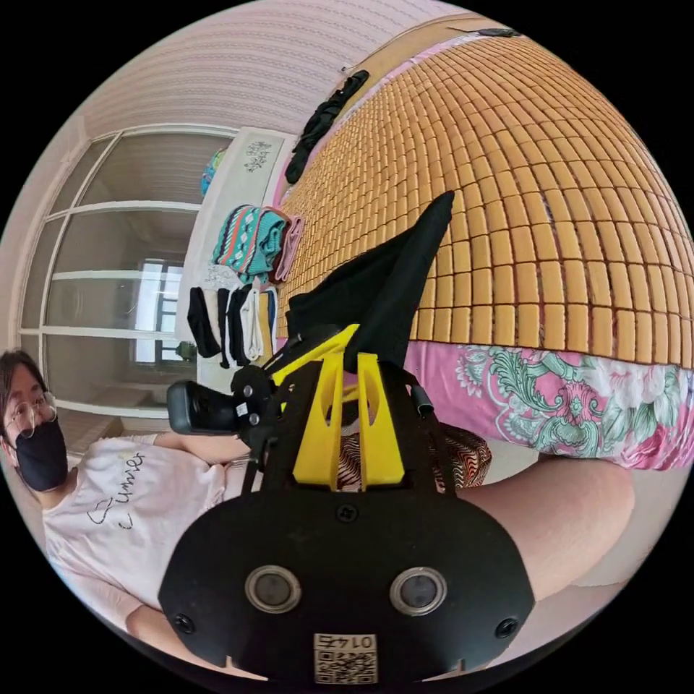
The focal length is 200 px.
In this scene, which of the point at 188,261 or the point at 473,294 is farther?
the point at 188,261

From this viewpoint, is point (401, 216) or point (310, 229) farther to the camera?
point (310, 229)

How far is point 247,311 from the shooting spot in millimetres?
824

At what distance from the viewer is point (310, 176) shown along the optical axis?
72.8cm

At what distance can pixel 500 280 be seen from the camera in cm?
17.2

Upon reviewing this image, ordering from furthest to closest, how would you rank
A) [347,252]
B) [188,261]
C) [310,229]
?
[188,261] > [310,229] > [347,252]

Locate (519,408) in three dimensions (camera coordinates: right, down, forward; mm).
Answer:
(180, 56, 158)

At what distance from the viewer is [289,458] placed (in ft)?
0.206

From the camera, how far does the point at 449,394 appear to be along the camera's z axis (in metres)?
0.231

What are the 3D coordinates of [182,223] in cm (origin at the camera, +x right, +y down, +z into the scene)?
(-129.7, -103.8, 110.8)

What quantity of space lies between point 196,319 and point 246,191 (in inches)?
49.64

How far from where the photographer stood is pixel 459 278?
8.49 inches

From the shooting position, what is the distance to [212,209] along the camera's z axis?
108.7cm

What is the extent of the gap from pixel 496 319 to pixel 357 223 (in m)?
0.368

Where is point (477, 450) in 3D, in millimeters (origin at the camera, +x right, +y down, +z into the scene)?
(419, 305, 516)

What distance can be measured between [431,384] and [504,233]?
20.7cm

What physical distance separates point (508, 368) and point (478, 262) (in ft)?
0.408

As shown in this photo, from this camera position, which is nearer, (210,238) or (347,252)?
(347,252)

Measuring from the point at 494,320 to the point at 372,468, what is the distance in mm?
206

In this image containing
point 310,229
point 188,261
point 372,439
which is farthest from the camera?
point 188,261

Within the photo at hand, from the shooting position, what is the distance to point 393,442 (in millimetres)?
69

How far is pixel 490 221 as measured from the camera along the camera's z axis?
6.78 inches

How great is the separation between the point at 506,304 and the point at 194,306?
928 mm
